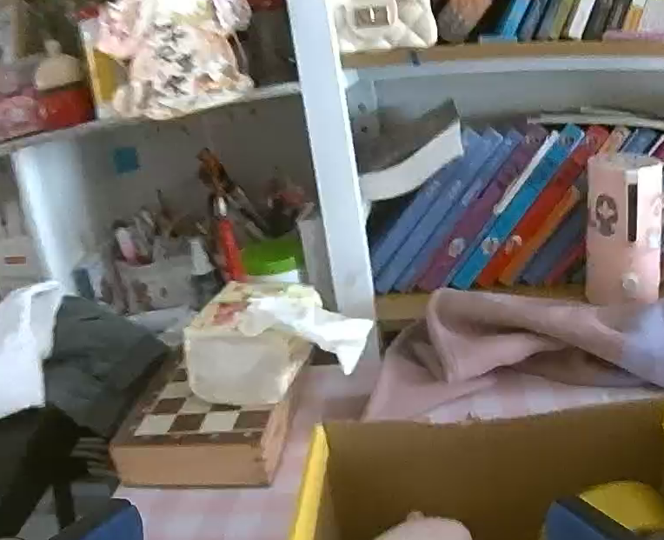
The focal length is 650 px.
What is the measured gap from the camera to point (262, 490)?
0.53 meters

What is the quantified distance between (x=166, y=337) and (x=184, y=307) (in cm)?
10.9

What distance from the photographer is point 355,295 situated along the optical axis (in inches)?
27.25

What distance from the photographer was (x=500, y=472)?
396mm

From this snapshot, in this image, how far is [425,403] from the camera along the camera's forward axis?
22.92 inches

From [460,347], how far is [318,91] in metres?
0.28

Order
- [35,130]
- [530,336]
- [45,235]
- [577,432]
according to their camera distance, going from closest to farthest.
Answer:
[577,432] < [530,336] < [35,130] < [45,235]

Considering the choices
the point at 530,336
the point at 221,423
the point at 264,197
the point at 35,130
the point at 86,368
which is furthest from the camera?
the point at 264,197

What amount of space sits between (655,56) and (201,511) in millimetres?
621

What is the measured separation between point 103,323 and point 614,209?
1.886 feet

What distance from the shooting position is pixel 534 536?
1.343 ft

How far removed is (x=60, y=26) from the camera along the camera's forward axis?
0.75 meters

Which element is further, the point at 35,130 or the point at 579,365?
the point at 35,130

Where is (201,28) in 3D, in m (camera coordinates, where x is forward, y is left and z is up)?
(0.618, 0.132, 0.247)

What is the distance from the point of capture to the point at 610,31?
2.029 feet

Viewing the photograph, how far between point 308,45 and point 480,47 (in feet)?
0.55

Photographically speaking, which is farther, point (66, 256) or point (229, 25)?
point (66, 256)

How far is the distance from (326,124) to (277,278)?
0.716 ft

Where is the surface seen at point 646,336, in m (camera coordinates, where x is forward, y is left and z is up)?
(0.557, -0.295, -0.057)

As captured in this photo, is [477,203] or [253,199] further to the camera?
[253,199]

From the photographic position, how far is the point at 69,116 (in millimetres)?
731

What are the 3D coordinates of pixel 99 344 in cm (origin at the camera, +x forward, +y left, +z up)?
(69.5, 26.3, -8.0)

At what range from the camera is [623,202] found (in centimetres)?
61.0
